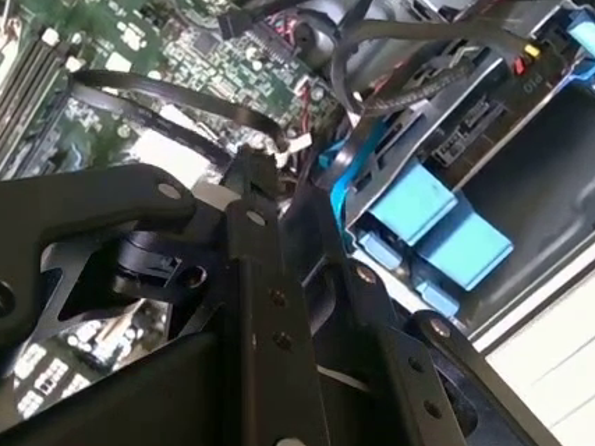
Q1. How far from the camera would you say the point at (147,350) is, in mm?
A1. Depth: 408 mm.

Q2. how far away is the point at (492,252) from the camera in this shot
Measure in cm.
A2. 22.0 cm from the camera.

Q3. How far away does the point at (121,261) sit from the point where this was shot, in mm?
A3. Roughly 100 mm.

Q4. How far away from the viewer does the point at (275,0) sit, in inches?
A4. Maybe 12.2 in.

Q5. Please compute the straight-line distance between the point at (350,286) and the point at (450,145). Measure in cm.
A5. Around 11.6 cm.

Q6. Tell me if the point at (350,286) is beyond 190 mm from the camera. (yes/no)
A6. no

